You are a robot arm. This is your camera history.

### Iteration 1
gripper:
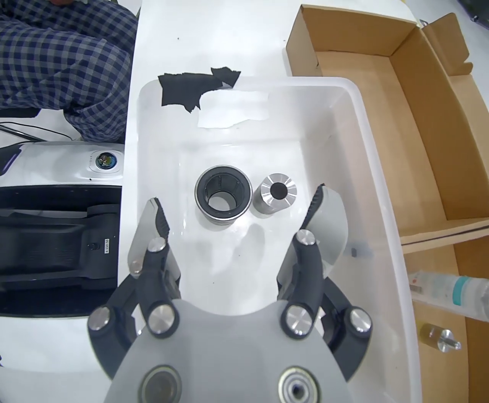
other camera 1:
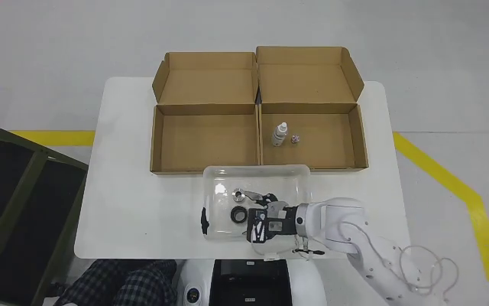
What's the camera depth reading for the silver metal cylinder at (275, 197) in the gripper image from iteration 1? approximately 18.4cm
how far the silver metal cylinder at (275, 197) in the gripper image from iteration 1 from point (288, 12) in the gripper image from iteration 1 approximately 36.6cm

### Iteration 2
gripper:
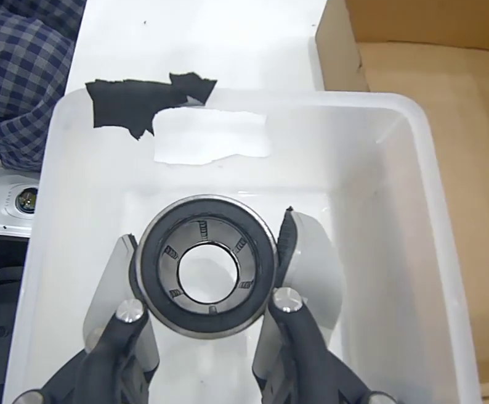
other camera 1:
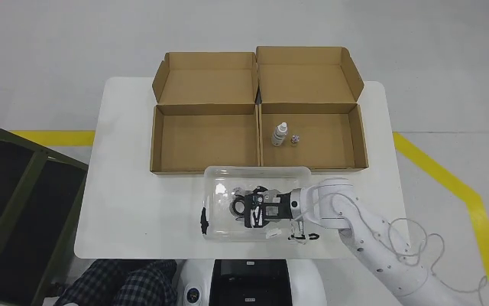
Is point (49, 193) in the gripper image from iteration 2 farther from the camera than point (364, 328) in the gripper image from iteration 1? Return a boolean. true
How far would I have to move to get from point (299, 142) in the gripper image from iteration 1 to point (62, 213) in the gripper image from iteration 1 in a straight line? approximately 69.8cm
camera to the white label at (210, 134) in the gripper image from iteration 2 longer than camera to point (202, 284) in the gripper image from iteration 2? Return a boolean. false
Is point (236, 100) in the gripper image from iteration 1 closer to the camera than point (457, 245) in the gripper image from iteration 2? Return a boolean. true
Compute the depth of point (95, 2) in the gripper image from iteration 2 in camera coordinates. approximately 31.8cm
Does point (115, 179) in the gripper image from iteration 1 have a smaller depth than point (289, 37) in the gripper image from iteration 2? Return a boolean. false
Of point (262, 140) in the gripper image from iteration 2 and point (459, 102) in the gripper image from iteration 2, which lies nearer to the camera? point (262, 140) in the gripper image from iteration 2
